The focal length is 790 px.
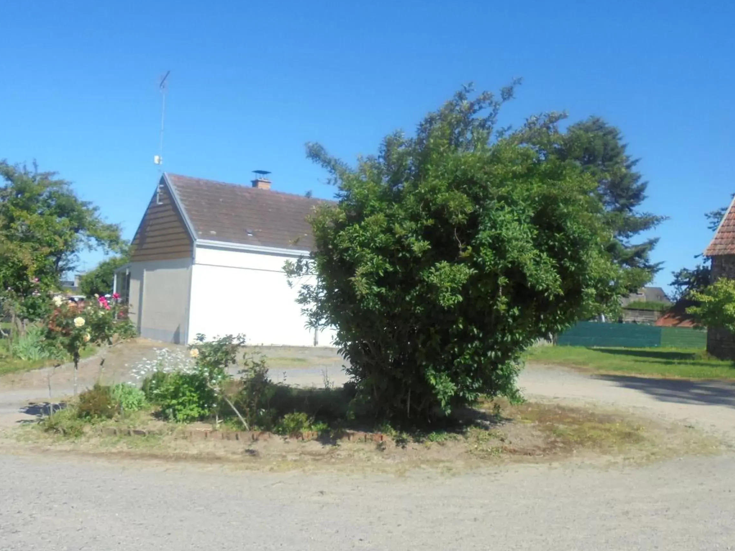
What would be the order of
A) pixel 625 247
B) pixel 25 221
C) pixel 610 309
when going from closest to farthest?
pixel 610 309, pixel 25 221, pixel 625 247

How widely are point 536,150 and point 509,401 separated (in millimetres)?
3611

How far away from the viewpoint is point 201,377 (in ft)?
32.8

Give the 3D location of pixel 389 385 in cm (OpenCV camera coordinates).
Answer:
(27, 137, 975)

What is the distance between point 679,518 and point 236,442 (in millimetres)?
4869

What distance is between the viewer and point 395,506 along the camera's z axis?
6912 millimetres

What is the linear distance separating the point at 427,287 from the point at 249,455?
8.94 feet

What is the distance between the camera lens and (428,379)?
9.04 meters

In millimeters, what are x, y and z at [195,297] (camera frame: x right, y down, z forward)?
(-5261, 689, 23951)

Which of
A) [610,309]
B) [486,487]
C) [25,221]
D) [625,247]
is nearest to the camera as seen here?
[486,487]

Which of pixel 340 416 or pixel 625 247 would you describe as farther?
pixel 625 247

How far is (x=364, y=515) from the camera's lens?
6616 millimetres

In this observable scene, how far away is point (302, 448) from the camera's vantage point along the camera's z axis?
8.99 metres

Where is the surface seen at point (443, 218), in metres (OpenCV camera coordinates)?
(0.83, -0.63, 8.71)

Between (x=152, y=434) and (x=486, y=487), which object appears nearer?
(x=486, y=487)

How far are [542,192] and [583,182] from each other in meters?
0.66

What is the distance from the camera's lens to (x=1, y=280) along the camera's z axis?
901 inches

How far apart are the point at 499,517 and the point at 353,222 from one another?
3.92 meters

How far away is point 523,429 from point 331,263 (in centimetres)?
347

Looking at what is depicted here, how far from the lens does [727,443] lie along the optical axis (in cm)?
1033

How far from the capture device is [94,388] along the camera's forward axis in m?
10.5

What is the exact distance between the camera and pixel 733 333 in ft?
87.3

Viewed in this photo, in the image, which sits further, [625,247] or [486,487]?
[625,247]
